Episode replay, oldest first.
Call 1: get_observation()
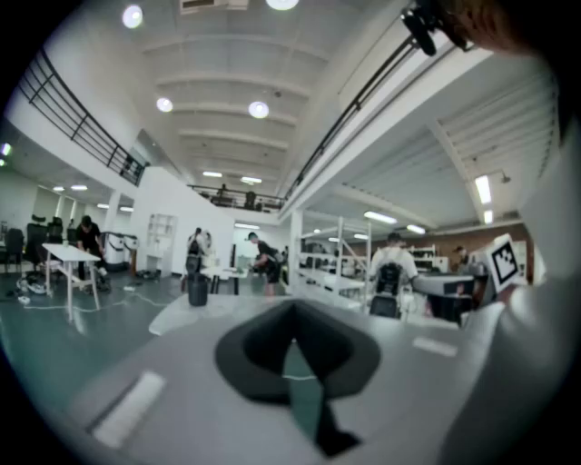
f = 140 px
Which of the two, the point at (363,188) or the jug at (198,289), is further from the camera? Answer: point at (363,188)
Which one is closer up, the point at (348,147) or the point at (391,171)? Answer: point at (348,147)
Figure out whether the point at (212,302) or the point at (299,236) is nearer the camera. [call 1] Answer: point at (212,302)
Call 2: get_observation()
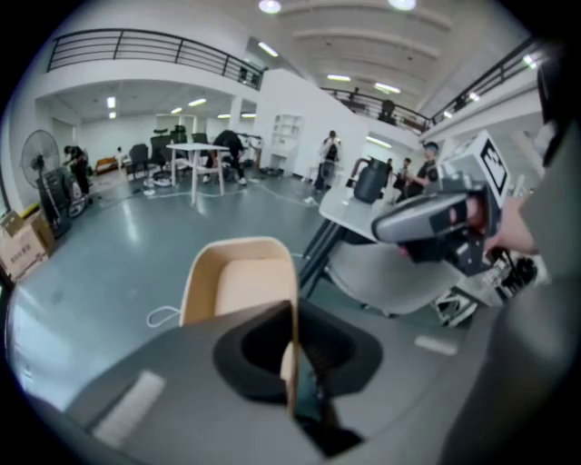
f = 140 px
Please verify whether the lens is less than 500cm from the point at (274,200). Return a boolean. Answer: True
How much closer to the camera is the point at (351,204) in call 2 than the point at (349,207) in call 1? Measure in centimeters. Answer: 343
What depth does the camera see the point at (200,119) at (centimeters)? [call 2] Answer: 575
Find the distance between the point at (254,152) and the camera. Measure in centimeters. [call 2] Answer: 401
